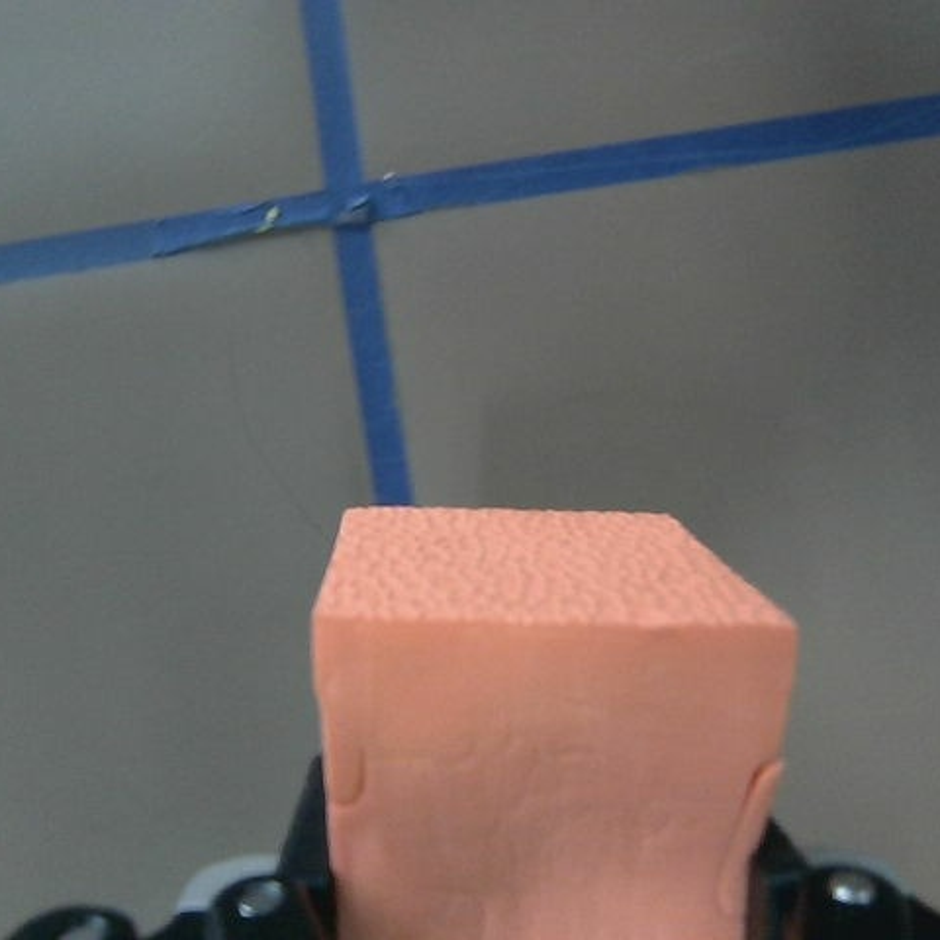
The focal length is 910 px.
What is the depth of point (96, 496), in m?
0.236
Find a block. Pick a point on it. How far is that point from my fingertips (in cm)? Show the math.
Where the fingertips would meet: pixel (518, 800), depth ≈ 16.0 cm
Block: pixel (553, 690), depth ≈ 11.5 cm
Ahead = object depth − fingertip depth = 11.5 − 16.0 = -4.5 cm
Right of the fingertips ≈ 0.1 cm
Down from the fingertips ≈ -3.0 cm
Straight-line distance = √(ahead² + right² + down²) = √((-4.5)² + 0.1² + (-3.0)²) = 5.4 cm
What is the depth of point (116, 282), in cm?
23.2
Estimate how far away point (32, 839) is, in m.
0.244
